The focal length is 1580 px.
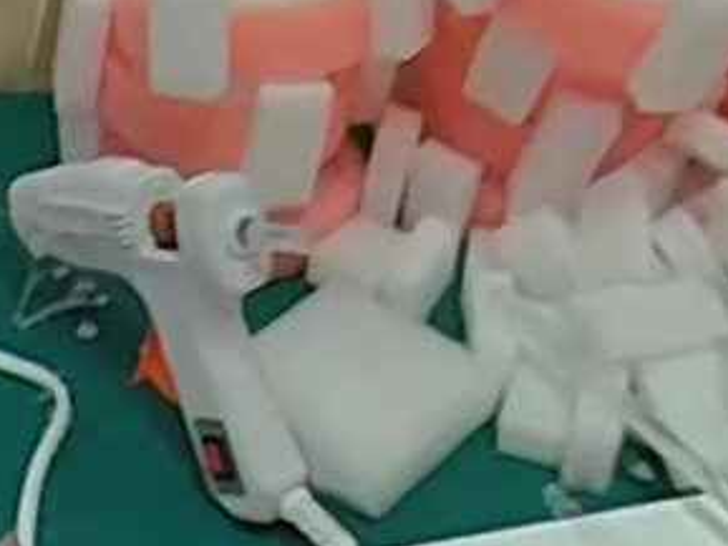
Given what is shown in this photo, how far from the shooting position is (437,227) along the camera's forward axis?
23.59 inches

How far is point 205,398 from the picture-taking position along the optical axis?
0.486 m

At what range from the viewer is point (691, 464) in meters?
0.513

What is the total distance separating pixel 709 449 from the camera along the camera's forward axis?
0.524 m

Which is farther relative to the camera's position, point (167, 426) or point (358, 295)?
point (358, 295)

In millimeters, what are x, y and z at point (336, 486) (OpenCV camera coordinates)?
(-9, 68, 506)

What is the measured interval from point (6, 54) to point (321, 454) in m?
0.249

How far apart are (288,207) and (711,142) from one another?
16.2cm

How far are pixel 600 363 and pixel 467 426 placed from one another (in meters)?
0.049

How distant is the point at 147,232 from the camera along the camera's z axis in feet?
1.577

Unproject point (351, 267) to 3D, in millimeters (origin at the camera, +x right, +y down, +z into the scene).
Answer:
(-5, -2, 584)

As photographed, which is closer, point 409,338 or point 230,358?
point 230,358

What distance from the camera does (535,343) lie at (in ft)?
1.791

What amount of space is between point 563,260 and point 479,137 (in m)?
0.066

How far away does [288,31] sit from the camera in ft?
1.818

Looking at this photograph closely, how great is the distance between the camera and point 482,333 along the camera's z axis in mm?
554

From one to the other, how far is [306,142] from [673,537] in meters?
0.178

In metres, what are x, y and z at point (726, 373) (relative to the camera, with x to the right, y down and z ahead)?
(0.119, 0.033, 0.536)

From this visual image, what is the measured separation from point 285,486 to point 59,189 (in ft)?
0.395

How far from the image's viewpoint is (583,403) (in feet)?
1.754

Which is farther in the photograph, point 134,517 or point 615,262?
point 615,262
